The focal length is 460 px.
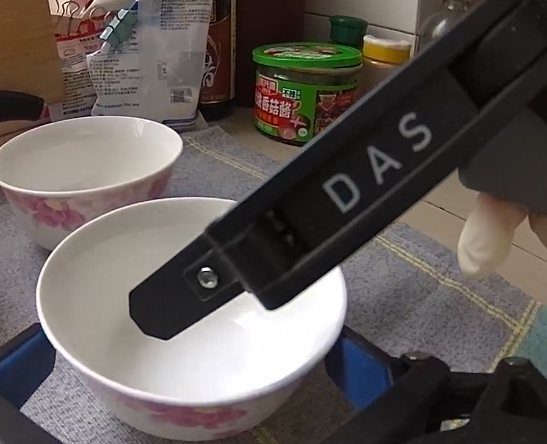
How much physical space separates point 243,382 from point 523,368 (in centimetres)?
9.8

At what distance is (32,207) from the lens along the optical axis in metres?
0.197

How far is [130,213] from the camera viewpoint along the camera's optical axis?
6.98 inches

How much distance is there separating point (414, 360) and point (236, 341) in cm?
8.4

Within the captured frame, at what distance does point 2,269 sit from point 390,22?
1.408 ft

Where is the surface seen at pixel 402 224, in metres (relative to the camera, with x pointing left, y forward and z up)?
(-0.087, 0.298, -0.002)

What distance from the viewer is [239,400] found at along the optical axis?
105 millimetres

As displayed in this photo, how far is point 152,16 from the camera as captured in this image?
353 millimetres

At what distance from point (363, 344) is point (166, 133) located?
0.188 m

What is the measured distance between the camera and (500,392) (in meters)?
0.081

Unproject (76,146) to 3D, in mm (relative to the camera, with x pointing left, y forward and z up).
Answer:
(127, 274, 50)

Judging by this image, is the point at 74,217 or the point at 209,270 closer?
the point at 209,270

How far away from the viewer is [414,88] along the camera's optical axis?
0.067 meters

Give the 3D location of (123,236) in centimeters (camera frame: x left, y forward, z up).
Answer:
(6.0, 17.5, -0.6)

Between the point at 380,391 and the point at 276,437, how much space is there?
0.215 feet

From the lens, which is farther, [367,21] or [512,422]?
[367,21]

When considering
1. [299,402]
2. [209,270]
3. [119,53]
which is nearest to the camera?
[209,270]

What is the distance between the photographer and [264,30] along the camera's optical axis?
0.447m

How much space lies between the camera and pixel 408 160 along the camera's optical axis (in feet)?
0.220

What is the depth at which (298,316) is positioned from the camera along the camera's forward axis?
16.3 centimetres

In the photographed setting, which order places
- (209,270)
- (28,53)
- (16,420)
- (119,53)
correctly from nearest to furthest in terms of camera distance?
(16,420) < (209,270) < (28,53) < (119,53)

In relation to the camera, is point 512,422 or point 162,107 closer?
point 512,422
